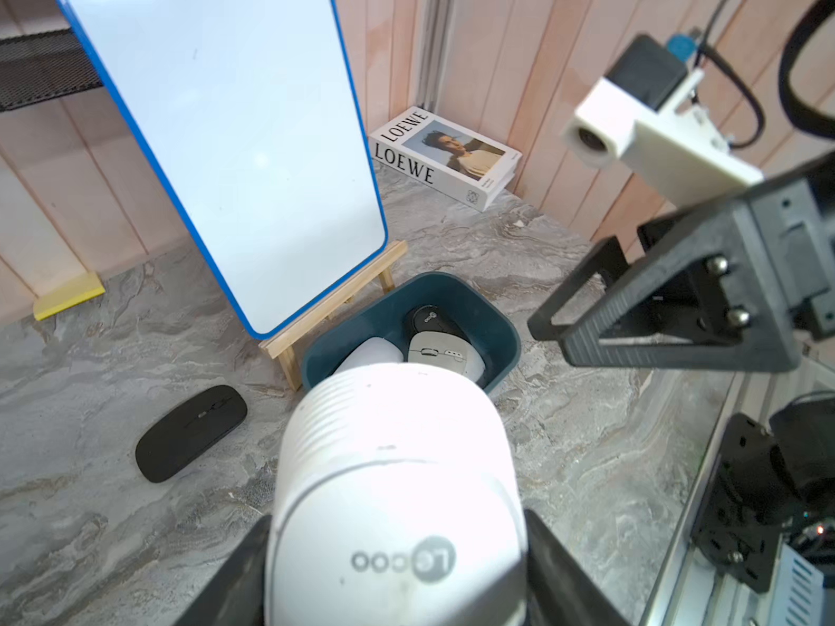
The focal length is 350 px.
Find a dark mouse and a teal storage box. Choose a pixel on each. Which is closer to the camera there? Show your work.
Dark mouse: pixel (202, 418), depth ≈ 37.5 cm
Teal storage box: pixel (438, 288), depth ≈ 47.8 cm
Compare the depths: 37.5 < 47.8
Answer: dark mouse
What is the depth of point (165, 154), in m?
0.251
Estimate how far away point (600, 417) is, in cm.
43.8
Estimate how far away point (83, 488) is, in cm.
34.5
